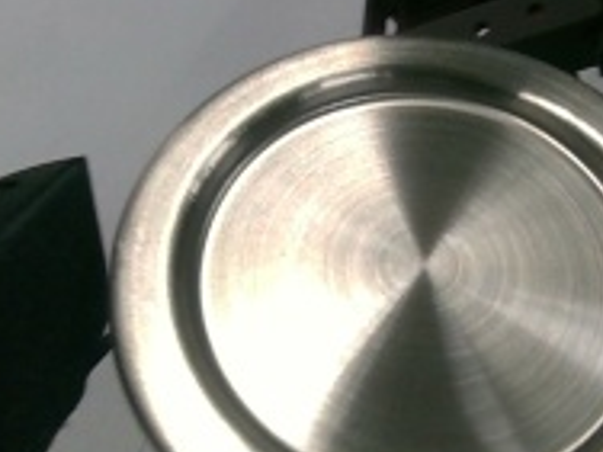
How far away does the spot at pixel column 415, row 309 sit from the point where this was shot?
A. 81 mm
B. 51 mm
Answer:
A
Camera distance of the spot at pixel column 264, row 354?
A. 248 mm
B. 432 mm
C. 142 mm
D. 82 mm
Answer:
D
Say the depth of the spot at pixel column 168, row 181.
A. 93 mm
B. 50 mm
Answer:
A
